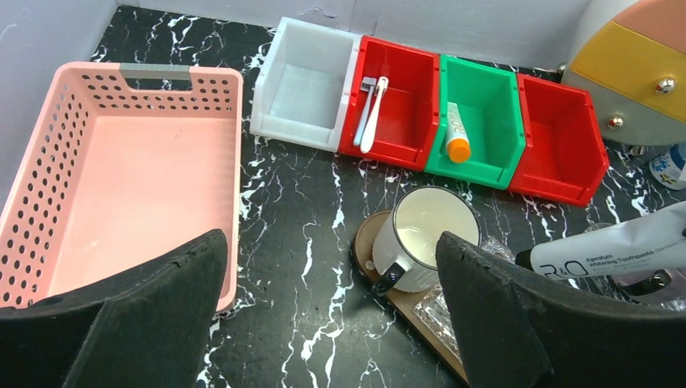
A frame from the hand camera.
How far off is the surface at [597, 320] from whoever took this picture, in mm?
58 mm.
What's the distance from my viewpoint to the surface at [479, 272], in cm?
I'd estimate 10.5 cm.
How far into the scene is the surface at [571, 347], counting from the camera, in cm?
Roughly 6.4 cm.
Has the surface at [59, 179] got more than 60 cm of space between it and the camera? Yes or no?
No
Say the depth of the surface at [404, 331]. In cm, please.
About 40.0 cm from the camera.
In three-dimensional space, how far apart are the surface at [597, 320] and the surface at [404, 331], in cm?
approx 36.9 cm
